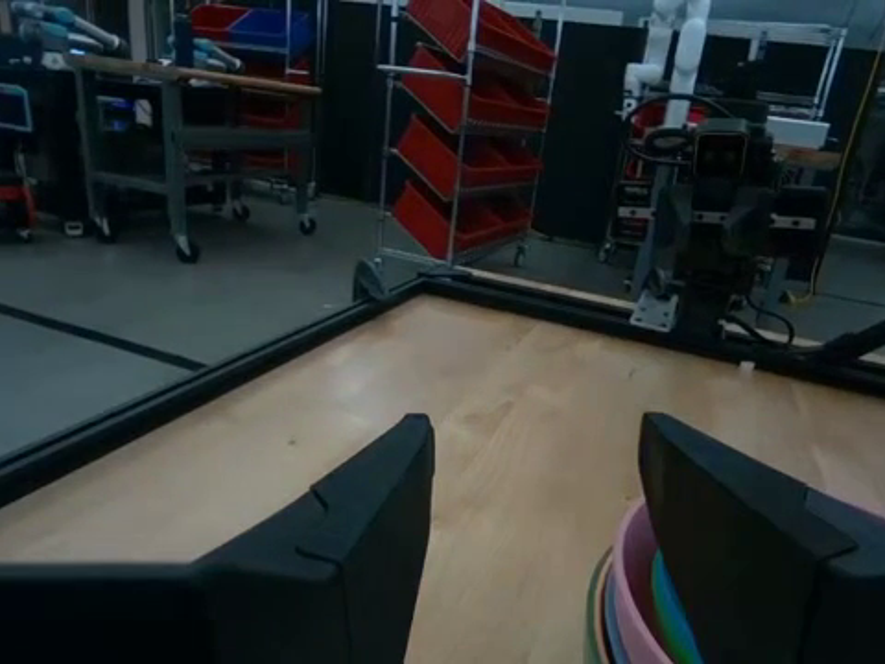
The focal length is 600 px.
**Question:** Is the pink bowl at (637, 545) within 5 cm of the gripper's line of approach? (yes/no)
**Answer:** no

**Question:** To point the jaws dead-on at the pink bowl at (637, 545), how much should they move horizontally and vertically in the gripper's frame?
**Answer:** 5 cm to the right, then 10 cm down

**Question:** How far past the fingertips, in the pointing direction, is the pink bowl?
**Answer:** around 9 cm

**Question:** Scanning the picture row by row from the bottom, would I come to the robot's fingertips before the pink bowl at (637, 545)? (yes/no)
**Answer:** no

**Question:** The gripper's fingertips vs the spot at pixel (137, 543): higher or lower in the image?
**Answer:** higher

